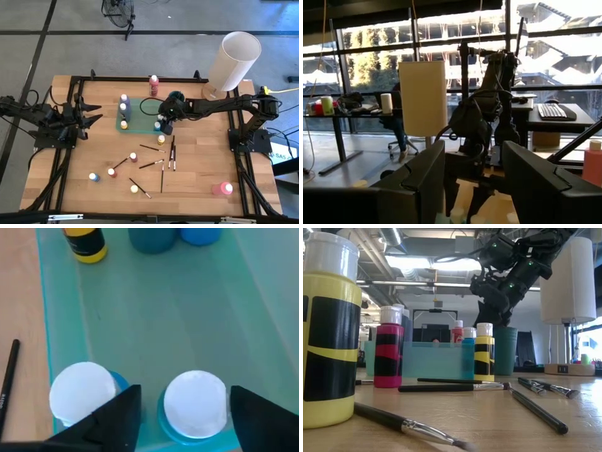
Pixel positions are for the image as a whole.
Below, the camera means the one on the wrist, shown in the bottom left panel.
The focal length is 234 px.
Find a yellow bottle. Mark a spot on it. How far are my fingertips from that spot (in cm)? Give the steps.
Where the fingertips would meet: pixel (189, 395), depth ≈ 10.9 cm
Yellow bottle: pixel (85, 244), depth ≈ 20.9 cm
Forward = object depth − fingertip depth = 20.9 − 10.9 = 10.0 cm
Right of the fingertips ≈ -8.4 cm
Down from the fingertips ≈ -11.8 cm
Total distance = √(forward² + right² + down²) = √(10.0² + (-8.4)² + (-11.8)²) = 17.6 cm
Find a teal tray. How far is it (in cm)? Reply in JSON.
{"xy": [282, 321], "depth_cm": 21.4}
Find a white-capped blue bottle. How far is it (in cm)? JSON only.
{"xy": [194, 407], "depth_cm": 9.2}
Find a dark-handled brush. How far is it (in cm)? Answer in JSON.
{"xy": [5, 390], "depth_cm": 19.2}
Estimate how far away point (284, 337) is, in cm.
20.9
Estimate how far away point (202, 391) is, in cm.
9.3
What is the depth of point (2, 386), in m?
0.193
